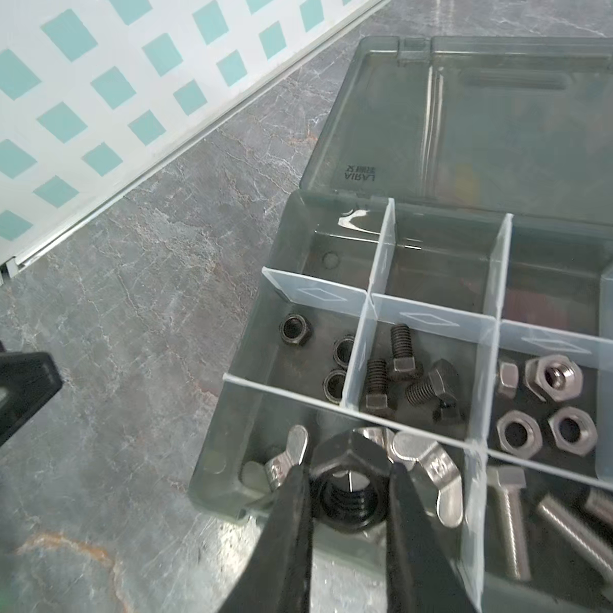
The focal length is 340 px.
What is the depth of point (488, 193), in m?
0.275
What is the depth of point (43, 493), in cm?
25.3
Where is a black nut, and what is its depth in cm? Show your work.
Position in the image: (349, 512)
Edges: (350, 430), (350, 532)
Size in the image = 532 − 430 = 102 px
True size ≈ 2.5 cm
Depth = focal length × true size / size in the image = 340 × 2.5 / 102 = 8.3 cm
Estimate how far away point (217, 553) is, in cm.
22.1
